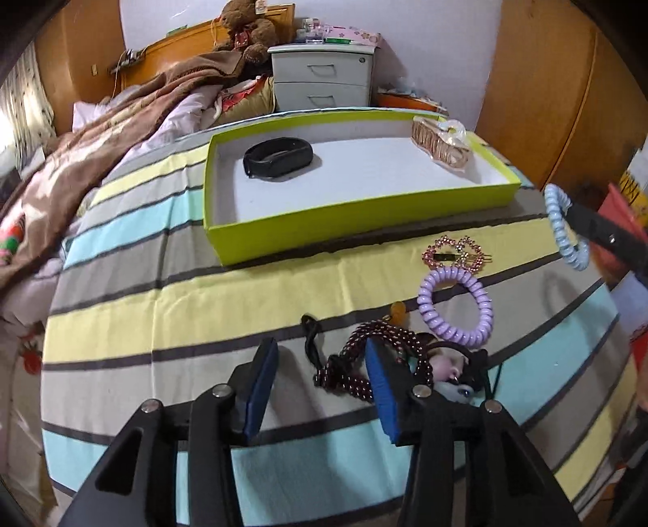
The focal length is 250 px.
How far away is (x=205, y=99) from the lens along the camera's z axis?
1.928 ft

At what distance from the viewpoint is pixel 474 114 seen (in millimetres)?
987

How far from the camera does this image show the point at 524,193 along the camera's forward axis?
0.712 feet

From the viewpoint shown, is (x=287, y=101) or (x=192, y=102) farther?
(x=287, y=101)

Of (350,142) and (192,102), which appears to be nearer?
(350,142)

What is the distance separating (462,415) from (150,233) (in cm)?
23.6

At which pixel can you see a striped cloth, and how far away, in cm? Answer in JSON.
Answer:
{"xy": [203, 300], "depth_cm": 14.0}

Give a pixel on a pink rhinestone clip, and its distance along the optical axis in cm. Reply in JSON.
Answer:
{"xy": [454, 251], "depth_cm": 16.3}

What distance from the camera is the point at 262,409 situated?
0.271 feet

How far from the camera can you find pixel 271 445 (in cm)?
9.8

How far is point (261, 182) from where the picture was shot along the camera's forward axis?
20.1 centimetres

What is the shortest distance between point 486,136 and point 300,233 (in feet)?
4.348

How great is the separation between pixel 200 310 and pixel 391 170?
0.201 meters

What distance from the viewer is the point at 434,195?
153 millimetres

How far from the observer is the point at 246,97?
722 mm

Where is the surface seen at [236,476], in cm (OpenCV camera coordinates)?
(-4.1, 9.5, 8.7)

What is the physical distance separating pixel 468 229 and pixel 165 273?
9.25 inches

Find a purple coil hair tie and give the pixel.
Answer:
(456,308)

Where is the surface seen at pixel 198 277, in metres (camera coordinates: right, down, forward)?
(-0.080, -0.001, 0.149)

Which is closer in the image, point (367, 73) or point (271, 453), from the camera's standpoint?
point (271, 453)

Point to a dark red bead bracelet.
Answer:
(365, 361)
